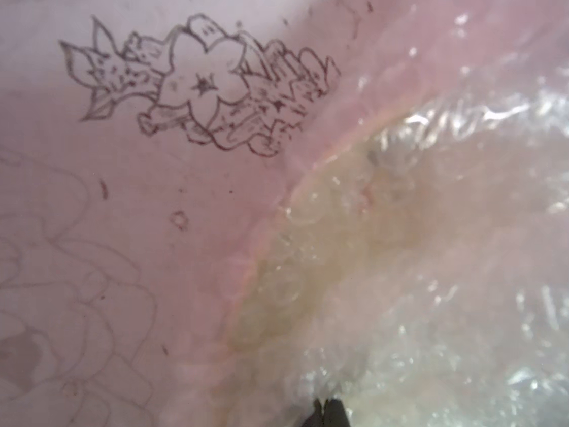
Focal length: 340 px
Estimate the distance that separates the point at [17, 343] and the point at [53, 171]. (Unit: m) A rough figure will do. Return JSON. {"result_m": 0.04}
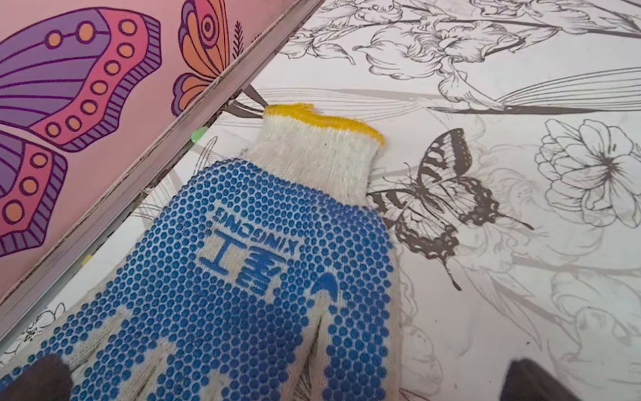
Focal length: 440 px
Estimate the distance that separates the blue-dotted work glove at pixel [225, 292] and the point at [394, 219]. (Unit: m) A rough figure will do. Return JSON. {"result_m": 0.09}
